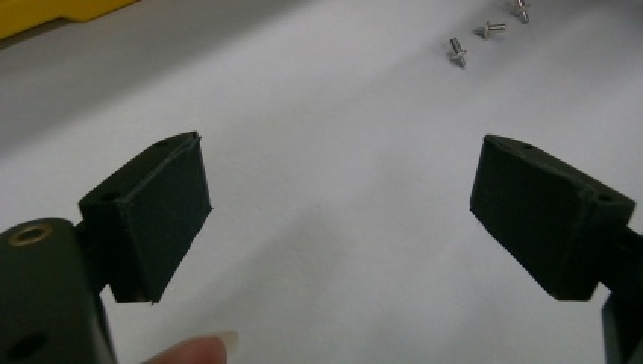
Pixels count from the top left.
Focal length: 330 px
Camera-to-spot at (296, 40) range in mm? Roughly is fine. 196 millimeters
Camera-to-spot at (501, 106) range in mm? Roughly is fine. 176 millimeters
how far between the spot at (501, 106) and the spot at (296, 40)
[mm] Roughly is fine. 122 millimeters
